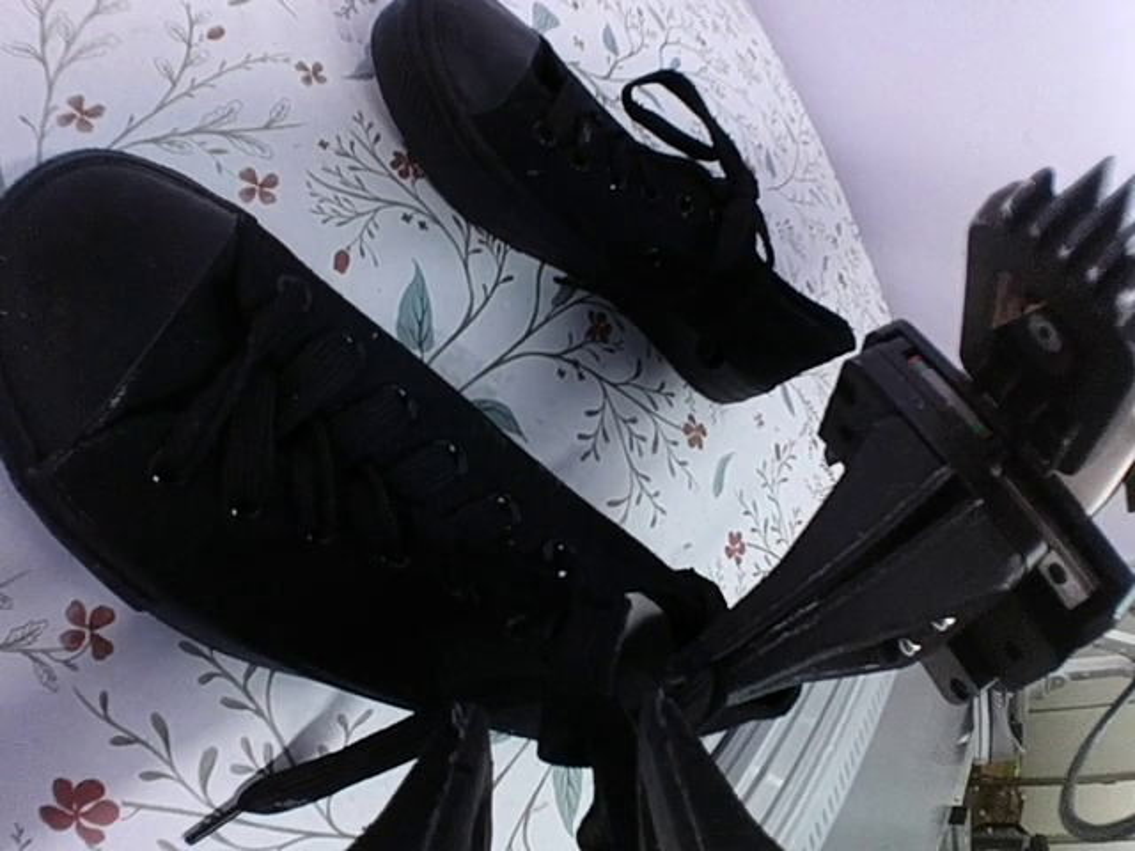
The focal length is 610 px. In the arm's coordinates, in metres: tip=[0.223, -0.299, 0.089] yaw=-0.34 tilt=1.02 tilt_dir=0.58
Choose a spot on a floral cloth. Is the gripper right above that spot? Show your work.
Floral cloth: pixel (135, 727)
Where the gripper would land: (564, 723)
Gap right in the image ≈ -0.061 m
Gap up in the image ≈ -0.017 m
Image right, in the arm's axes = (cos(yaw), sin(yaw)) = (cos(-0.34), sin(-0.34)) = (0.943, -0.333)
Image up, in the arm's axes = (-sin(yaw), cos(yaw)) = (0.333, 0.943)
Move = gap right * image right + gap up * image up = -0.061 * (0.943, -0.333) + (-0.017) * (0.333, 0.943) = (-0.063, 0.004) m
New position = tip + move = (0.223, -0.299) + (-0.063, 0.004) = (0.160, -0.295) m
Distance to move = sqrt((-0.063)^2 + 0.004^2) = 0.063 m
Lined up (within 0.02 m)? 0.063 >= 0.02, so no
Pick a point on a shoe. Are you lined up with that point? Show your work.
Shoe: pixel (502, 128)
Where the gripper would land: (564, 723)
Gap right in the image ≈ 0.014 m (as if seen from straight overhead; perspective puts the point's pixel left of the landing spot)
Gap up in the image ≈ 0.166 m
Image right, in the arm's axes = (cos(yaw), sin(yaw)) = (cos(-0.34), sin(-0.34)) = (0.943, -0.333)
Image up, in the arm's axes = (-sin(yaw), cos(yaw)) = (0.333, 0.943)
Move = gap right * image right + gap up * image up = 0.014 * (0.943, -0.333) + 0.166 * (0.333, 0.943) = (0.068, 0.152) m
New position = tip + move = (0.223, -0.299) + (0.068, 0.152) = (0.291, -0.147) m
Distance to move = sqrt(0.068^2 + 0.152^2) = 0.167 m
Lined up (within 0.02 m)? 0.167 >= 0.02, so no
